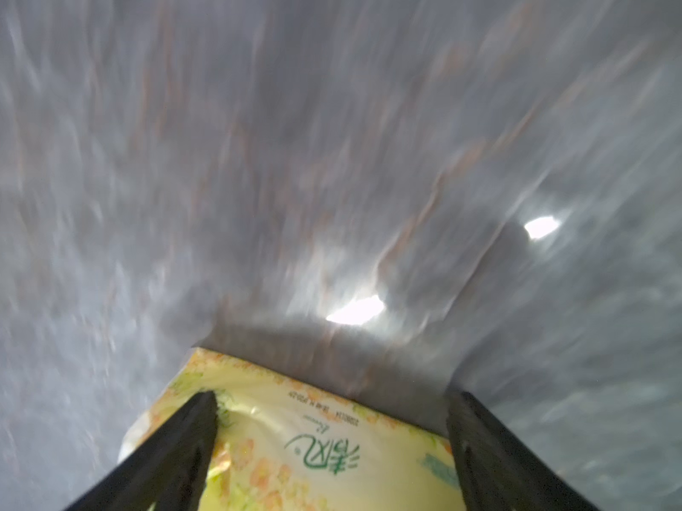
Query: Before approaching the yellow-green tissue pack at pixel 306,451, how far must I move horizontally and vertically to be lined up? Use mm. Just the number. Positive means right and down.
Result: (-11, +3)
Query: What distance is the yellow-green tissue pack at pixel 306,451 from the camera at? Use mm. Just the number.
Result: 88
